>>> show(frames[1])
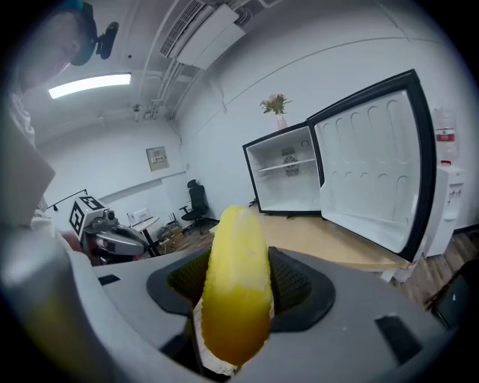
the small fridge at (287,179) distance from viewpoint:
0.78 m
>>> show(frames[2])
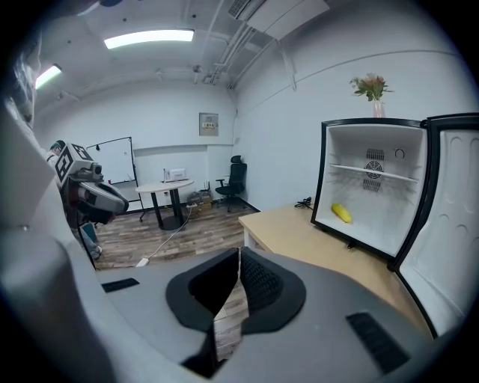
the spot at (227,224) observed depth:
1.91 m
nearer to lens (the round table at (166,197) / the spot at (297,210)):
the spot at (297,210)
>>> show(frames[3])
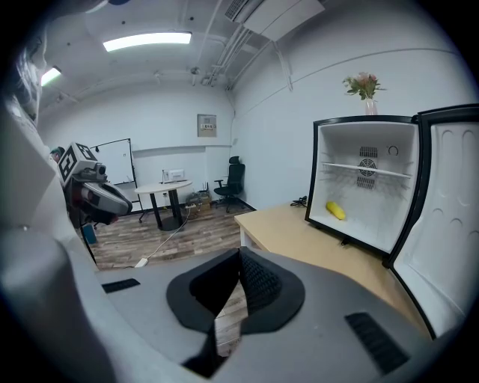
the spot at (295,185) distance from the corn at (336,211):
0.99 m
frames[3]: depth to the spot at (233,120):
2.61 m
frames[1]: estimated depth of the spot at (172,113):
2.33 m
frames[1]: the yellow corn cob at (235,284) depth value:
0.07 m
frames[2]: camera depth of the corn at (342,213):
0.42 m
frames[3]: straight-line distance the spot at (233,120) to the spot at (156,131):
1.86 m
